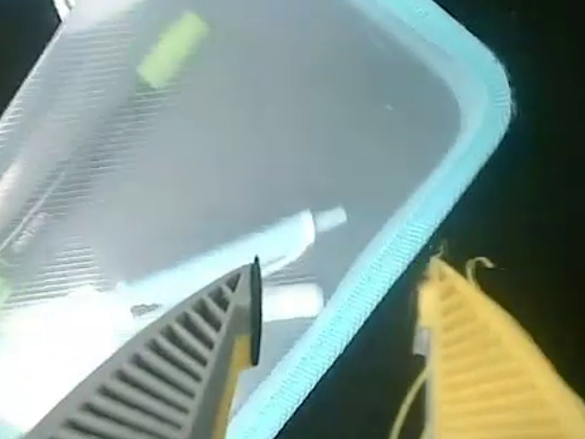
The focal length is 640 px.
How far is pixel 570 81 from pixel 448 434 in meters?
0.169

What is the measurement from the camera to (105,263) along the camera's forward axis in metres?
0.245

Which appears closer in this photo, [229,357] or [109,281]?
[229,357]

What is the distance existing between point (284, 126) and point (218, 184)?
0.107 ft

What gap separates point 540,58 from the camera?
220 millimetres

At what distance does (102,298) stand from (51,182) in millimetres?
47

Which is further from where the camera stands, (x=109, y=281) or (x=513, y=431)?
(x=109, y=281)

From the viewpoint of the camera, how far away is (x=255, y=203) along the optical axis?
0.775ft

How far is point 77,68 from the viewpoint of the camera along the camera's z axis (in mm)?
238

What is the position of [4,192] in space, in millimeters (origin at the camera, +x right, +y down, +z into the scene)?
(-107, -10, 246)

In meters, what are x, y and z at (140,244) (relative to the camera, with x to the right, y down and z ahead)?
(-0.056, 0.009, 0.243)

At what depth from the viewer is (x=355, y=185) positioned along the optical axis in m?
0.231

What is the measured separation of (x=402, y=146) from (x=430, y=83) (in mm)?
24

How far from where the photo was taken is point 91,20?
23.6 cm

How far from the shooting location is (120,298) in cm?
24.2

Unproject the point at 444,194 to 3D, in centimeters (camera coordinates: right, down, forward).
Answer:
(5.4, -0.9, 22.5)

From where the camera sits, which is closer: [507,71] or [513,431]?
[513,431]

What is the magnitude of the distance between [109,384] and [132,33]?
0.548 ft

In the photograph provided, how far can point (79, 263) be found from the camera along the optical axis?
24.6 cm

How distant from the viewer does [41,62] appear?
9.44 inches

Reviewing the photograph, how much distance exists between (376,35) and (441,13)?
0.024 metres
